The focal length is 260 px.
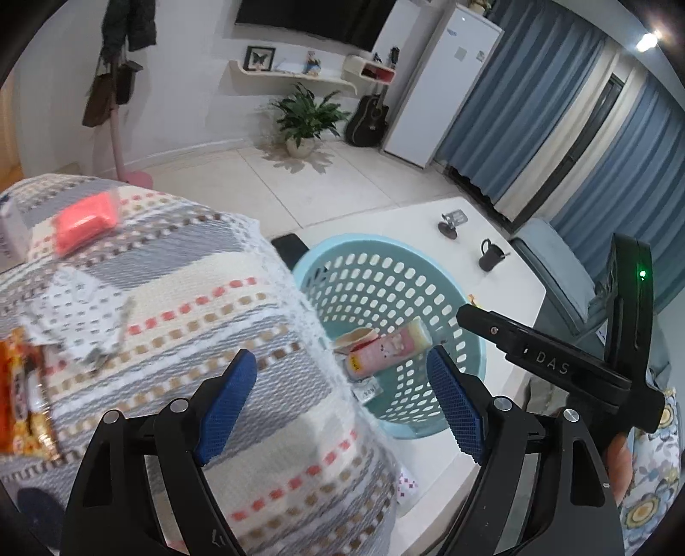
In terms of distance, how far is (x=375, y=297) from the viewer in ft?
1.486

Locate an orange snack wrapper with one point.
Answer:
(21,393)

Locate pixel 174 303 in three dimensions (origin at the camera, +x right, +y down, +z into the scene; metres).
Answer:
(-0.109, 0.012, 0.146)

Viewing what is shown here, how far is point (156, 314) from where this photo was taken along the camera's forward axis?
0.448ft

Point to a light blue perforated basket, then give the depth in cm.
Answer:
(369, 244), 37.2 cm

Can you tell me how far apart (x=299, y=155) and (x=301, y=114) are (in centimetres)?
34.0

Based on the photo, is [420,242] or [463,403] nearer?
[463,403]

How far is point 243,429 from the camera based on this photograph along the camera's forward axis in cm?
12.3

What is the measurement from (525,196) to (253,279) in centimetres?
265.5

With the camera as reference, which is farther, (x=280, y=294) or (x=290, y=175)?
(x=290, y=175)

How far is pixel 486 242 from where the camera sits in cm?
97.7

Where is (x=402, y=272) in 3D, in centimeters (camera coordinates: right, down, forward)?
(9.3, -1.8, 40.8)

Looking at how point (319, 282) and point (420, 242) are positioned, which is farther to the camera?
point (420, 242)

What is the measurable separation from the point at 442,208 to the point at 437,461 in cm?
100.2

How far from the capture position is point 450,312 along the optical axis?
38.1 centimetres

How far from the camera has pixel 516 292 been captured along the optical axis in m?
0.923

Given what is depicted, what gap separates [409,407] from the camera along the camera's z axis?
14.13 inches

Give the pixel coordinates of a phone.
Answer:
(291, 252)

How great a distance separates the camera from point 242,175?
1.414 metres

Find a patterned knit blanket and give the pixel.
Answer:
[171,308]

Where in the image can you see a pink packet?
(86,218)

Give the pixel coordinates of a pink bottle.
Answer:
(389, 349)

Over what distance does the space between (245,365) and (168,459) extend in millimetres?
58
